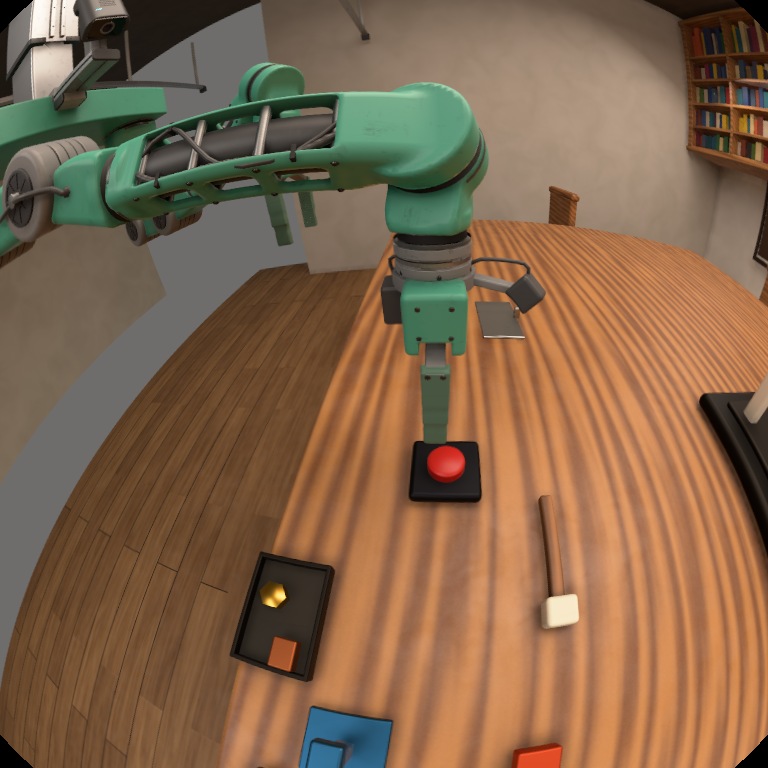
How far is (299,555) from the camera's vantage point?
359mm

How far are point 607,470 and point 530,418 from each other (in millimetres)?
161

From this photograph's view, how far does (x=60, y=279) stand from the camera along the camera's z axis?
2.014 metres

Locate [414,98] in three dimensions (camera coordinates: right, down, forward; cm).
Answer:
(2.0, -18.7, 14.5)

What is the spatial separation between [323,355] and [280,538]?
170.0cm

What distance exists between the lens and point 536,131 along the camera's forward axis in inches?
76.33

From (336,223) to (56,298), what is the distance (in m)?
3.328

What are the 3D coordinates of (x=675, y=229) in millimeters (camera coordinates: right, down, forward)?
(3256, -1726, 2103)

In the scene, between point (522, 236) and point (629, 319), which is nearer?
point (629, 319)

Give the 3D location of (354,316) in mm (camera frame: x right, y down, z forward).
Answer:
(-227, -519, 2367)

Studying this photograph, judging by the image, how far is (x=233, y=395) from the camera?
5.935 feet

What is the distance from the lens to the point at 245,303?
2.914 meters

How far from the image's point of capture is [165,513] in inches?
46.64

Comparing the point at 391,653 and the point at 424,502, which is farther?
the point at 424,502

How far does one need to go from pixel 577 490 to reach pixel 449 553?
0.683 ft

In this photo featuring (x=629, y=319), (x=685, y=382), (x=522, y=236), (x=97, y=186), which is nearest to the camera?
(x=97, y=186)

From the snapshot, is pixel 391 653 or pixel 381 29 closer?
pixel 391 653

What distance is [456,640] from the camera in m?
0.259

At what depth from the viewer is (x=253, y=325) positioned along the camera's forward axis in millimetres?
2497

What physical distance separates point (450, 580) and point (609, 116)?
3646 millimetres

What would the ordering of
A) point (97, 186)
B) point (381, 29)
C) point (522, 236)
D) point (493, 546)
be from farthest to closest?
point (381, 29) > point (522, 236) > point (493, 546) > point (97, 186)

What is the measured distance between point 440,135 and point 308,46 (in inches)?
131.23

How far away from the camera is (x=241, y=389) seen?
1845 mm
